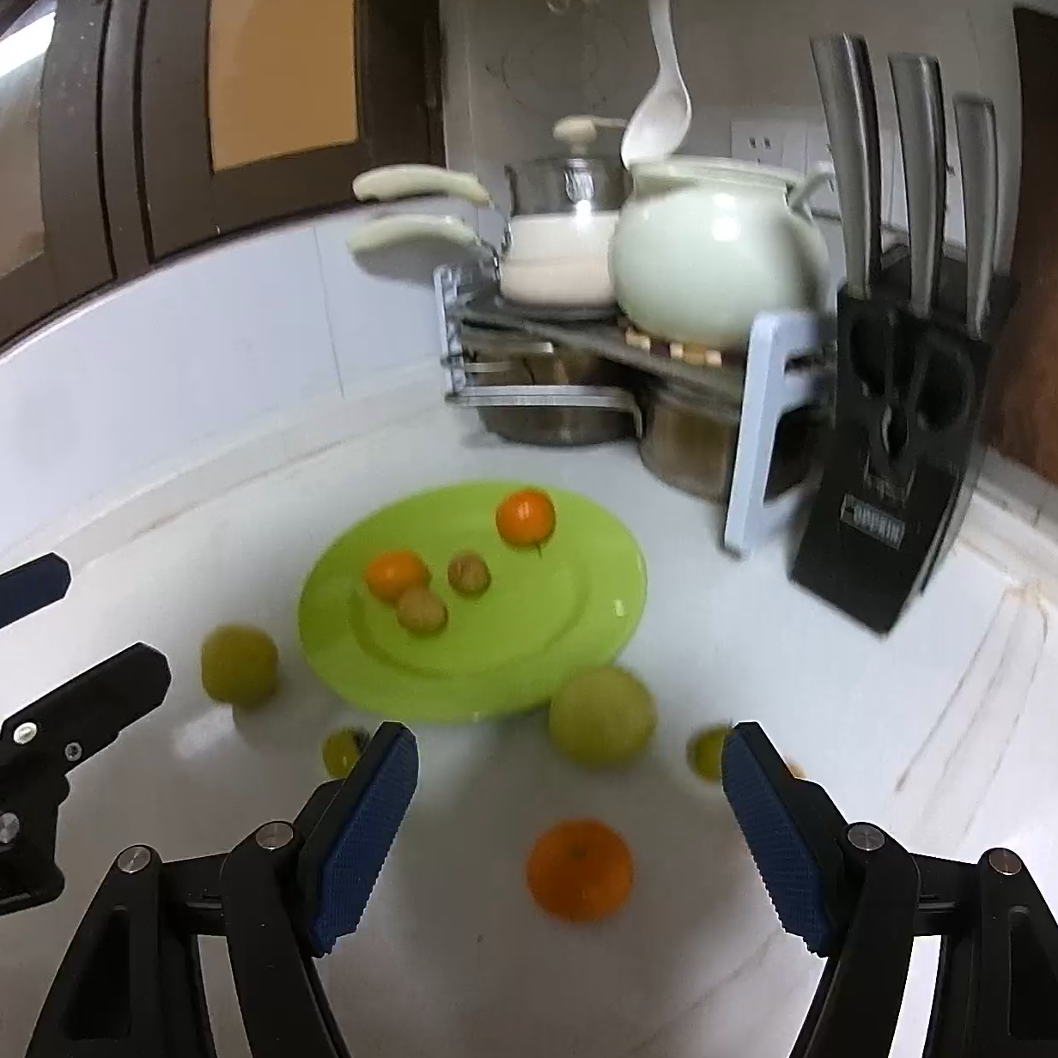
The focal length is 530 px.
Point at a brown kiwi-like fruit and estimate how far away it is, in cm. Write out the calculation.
Position in the image: (421, 611)
Edges: (403, 594), (440, 631)
Apparent size = √((440 - 403)² + (631 - 594)²) = 52 px
True size ≈ 3.0 cm
Depth = focal length × true size / apparent size = 530 × 3.0 / 52 = 30.6 cm
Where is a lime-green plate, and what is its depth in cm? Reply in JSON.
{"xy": [559, 608], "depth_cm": 31.6}
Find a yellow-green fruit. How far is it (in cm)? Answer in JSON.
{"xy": [240, 659], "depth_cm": 24.6}
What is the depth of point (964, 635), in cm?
29.0
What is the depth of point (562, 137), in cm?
35.2
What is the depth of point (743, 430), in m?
0.285
